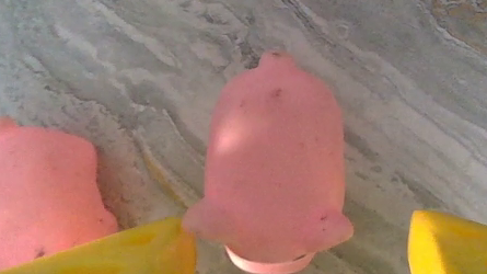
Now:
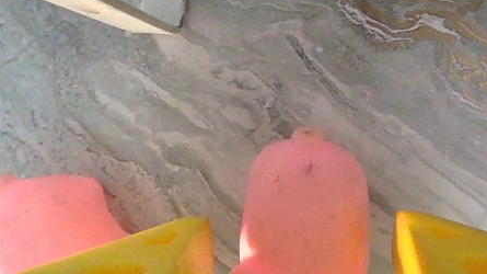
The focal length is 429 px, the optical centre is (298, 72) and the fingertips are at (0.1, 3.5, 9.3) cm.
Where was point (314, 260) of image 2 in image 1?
[281, 192]
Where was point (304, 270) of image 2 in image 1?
[271, 204]
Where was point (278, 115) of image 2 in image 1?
[251, 51]
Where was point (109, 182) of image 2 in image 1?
[70, 122]
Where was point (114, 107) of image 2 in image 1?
[75, 43]
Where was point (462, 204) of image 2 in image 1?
[445, 147]
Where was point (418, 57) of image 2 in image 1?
out of view
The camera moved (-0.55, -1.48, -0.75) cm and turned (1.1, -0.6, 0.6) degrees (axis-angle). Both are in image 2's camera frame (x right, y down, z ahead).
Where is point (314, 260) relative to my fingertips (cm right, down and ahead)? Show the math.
In image 1: (281, 192)
Lens distortion: small
Corrected for the turn = (281, 192) rotated by (-1.1, 0.6, -0.6) degrees = (287, 201)
Disparity in y = 201 - 260 = -59 px
Pixels from centre = 201 - 72 = 129 px
Depth = (focal length * move down - pixels from centre * move ahead) / disparity = (429 * (-1.48) - 129 * (-0.75)) / (-59) = (-634.92 - (-96.75)) / (-59) = -538.17 / (-59) = 9.1 cm
Right of the camera = (x - centre x) * depth / focal length = (314 - 298) * 9.1 / 429 = 0.3 cm
Down from the camera = (y - centre y) * depth / focal length = (260 - 72) * 9.1 / 429 = 4.0 cm
From the fingertips = (right, down, depth) - fingertips = (0.3, 4.0, 9.1) - (0.1, 3.5, 9.3) = (0.2, 0.5, -0.2) cm
Would closing now pinch that exact spot? yes
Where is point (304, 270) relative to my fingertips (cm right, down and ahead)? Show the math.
In image 1: (271, 204)
Lens distortion: small
Corrected for the turn = (271, 204) rotated by (-1.1, 0.6, -0.6) degrees = (277, 213)
Disparity in y = 213 - 270 = -57 px
Pixels from centre = 213 - 72 = 141 px
Depth = (focal length * move down - pixels from centre * move ahead) / disparity = (429 * (-1.48) - 141 * (-0.75)) / (-57) = (-634.92 - (-105.75)) / (-57) = -529.17 / (-57) = 9.3 cm
Right of the camera = (x - centre x) * depth / focal length = (304 - 298) * 9.3 / 429 = 0.1 cm
Down from the camera = (y - centre y) * depth / focal length = (270 - 72) * 9.3 / 429 = 4.3 cm
From the fingertips = (right, down, depth) - fingertips = (0.1, 4.3, 9.3) - (0.1, 3.5, 9.3) = (0.0, 0.8, 0.0) cm
Would closing now pinch that exact spot? yes
